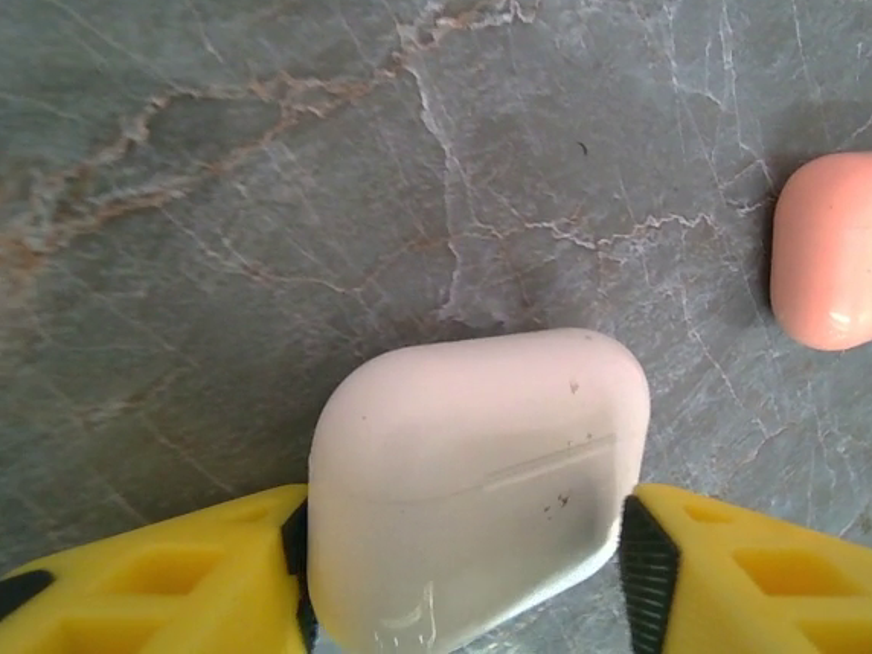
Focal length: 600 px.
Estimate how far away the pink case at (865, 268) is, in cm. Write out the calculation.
Physical size ≈ 4.3 cm
Edges: (865, 151), (865, 342)
Size in pixels = 342 - 151 = 191 px
Depth = focal length * physical size / size in pixels = 600 * 4.3 / 191 = 13.5 cm
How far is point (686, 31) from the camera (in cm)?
11.6
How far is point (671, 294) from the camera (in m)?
0.126
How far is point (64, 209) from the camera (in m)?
0.070
